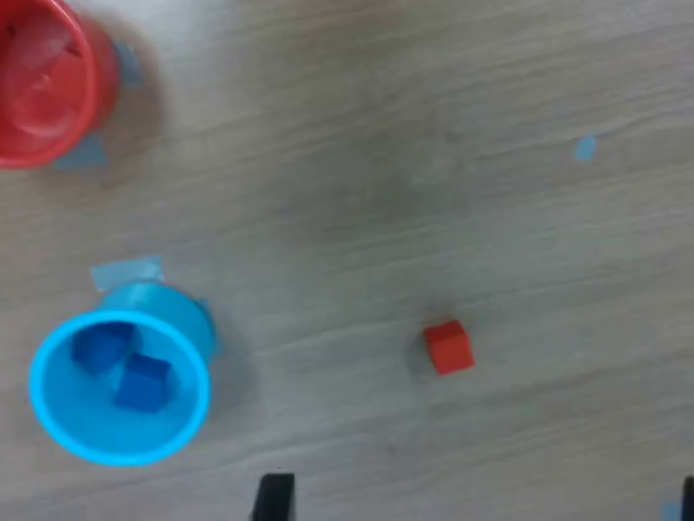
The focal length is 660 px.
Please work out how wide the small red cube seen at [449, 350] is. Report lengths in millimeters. 28 millimeters
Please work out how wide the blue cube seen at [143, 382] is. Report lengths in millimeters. 29 millimeters
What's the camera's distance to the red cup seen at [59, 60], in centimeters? 39.0 centimeters
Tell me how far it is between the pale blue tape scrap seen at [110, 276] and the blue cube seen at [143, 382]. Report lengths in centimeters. 7.3 centimeters
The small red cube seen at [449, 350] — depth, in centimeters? 44.0 centimeters
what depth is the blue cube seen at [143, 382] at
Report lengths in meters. 0.427 meters
